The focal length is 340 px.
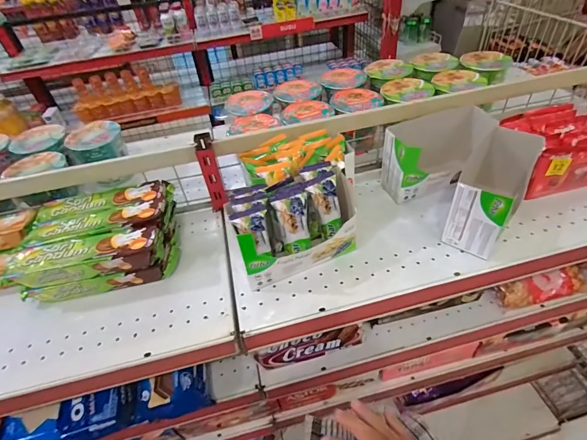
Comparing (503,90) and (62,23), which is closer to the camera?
(503,90)

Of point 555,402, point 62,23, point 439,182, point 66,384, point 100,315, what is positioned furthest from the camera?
point 62,23

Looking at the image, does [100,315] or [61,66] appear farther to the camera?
[61,66]

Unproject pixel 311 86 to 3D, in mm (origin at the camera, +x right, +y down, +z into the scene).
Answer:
(41, -300, 752)

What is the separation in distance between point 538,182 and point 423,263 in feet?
0.84

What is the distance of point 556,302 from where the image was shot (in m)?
0.66

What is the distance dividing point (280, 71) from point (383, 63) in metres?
1.05

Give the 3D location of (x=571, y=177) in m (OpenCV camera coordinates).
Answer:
(0.469, -0.072, 0.566)

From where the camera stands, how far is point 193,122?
212.3cm

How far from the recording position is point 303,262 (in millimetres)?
497

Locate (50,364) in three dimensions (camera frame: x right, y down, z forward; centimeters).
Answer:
(-33.0, 19.6, 45.7)

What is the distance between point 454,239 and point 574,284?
0.35 meters

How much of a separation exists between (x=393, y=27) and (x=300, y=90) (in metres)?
1.05

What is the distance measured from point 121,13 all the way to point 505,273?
6.576 feet

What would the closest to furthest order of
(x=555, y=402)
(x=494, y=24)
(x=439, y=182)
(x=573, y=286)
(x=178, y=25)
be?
(x=439, y=182), (x=573, y=286), (x=494, y=24), (x=555, y=402), (x=178, y=25)

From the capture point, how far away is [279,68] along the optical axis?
1741 millimetres

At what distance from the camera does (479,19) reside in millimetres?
1028

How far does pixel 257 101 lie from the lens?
0.74m

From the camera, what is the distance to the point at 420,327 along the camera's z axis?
0.66 m

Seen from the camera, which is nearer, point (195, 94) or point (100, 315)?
point (100, 315)

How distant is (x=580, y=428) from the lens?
1276mm

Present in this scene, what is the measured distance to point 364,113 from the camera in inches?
24.15

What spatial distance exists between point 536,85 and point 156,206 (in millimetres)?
742
